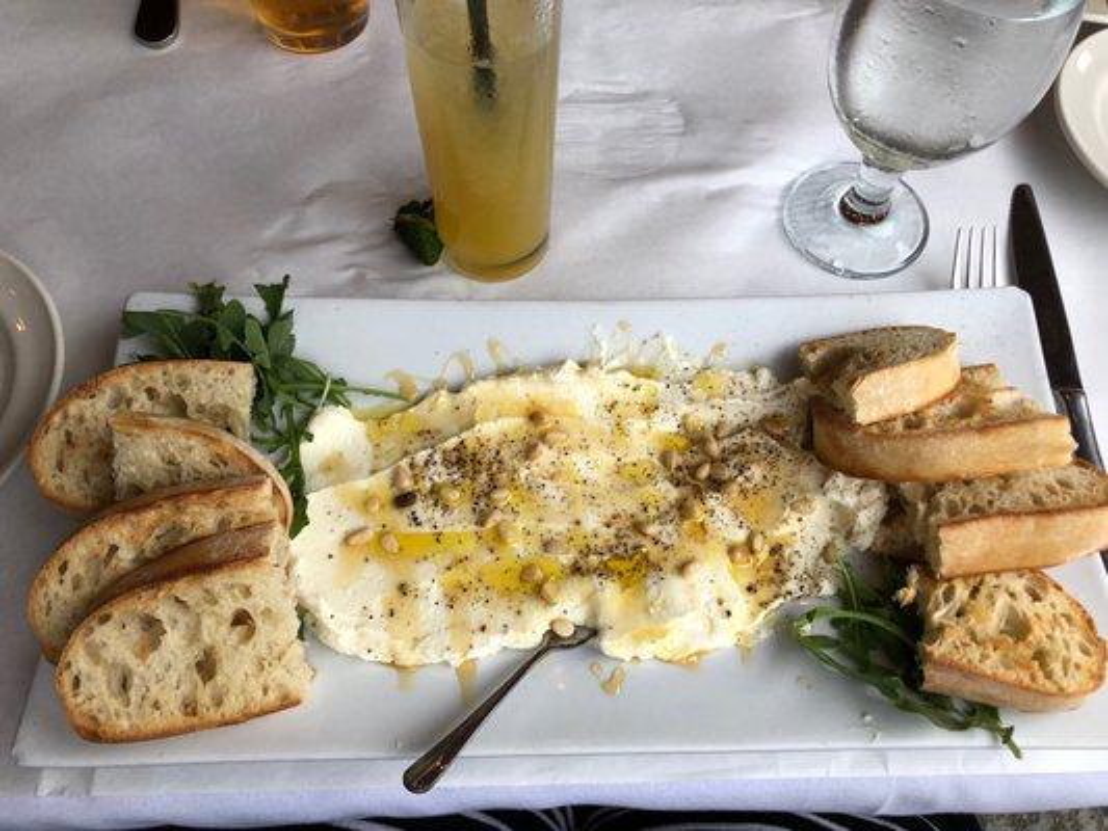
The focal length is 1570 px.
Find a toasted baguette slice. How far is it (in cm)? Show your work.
Location: (946, 437)
Edge pixels: (815, 445), (1067, 426)
Span in pixels = √((1067 − 815)² + (445 − 426)²) = 253 px
Physical span ≈ 9.9 cm
Depth = focal length × physical span ÷ span in pixels = 1570 × 9.9 ÷ 253 = 61.4 cm
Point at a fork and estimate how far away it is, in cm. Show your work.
Location: (973, 258)
Edge pixels: (971, 287), (978, 227)
Span in pixels = √((978 − 971)² + (287 − 227)²) = 60 px
Physical span ≈ 2.7 cm
Depth = focal length × physical span ÷ span in pixels = 1570 × 2.7 ÷ 60 = 70.7 cm
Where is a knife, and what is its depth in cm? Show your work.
Location: (1050, 318)
Edge pixels: (1015, 190), (1094, 464)
Span in pixels = √((1094 − 1015)² + (464 − 190)²) = 285 px
Physical span ≈ 12.6 cm
Depth = focal length × physical span ÷ span in pixels = 1570 × 12.6 ÷ 285 = 69.4 cm
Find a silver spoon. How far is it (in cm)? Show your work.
Location: (477, 717)
Edge pixels: (404, 786), (585, 626)
Span in pixels = √((585 − 404)² + (786 − 626)²) = 242 px
Physical span ≈ 8.7 cm
Depth = focal length × physical span ÷ span in pixels = 1570 × 8.7 ÷ 242 = 56.4 cm
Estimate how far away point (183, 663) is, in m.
0.579
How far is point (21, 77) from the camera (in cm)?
76.2
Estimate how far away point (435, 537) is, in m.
0.622
